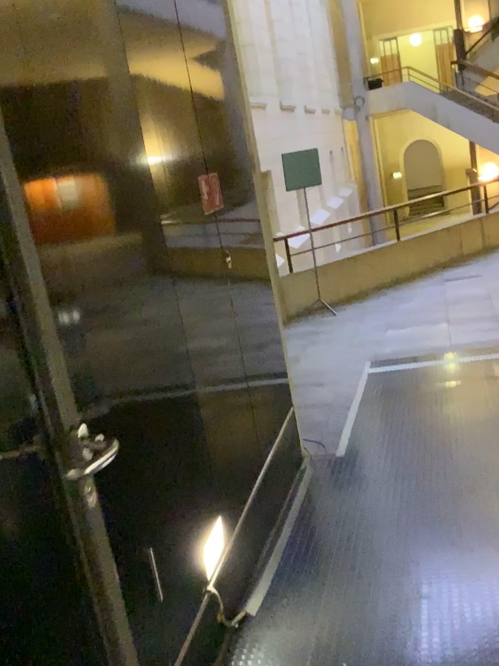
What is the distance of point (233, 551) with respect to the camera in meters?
3.19

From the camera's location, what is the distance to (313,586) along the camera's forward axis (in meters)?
3.05

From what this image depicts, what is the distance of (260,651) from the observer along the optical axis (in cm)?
268

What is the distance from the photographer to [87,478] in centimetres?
147

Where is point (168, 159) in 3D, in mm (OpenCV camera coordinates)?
(-320, -683, 3246)

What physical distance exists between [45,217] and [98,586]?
3.18 feet

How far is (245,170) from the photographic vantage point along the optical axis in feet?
13.9

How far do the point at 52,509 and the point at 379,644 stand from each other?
153cm

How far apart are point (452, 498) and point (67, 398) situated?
259 centimetres

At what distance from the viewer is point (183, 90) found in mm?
3342

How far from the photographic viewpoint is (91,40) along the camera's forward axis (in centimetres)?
235

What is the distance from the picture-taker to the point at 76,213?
7.06ft

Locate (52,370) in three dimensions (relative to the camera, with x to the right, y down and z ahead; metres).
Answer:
(-0.34, 0.07, 1.41)

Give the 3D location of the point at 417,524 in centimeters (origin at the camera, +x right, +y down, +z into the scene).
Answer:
(72, 82, 342)

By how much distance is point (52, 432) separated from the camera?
4.66ft

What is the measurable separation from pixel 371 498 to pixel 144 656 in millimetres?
1722
